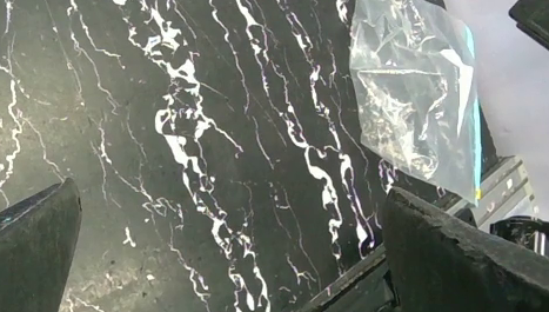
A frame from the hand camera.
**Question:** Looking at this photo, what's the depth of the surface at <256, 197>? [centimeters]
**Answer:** about 46.8cm

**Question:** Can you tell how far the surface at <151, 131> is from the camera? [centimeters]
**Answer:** about 40.5cm

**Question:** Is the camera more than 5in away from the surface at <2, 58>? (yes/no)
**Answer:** yes

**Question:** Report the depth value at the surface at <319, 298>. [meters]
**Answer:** about 0.501m

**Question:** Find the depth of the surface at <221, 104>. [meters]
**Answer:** about 0.457m

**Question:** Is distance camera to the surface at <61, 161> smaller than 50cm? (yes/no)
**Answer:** yes

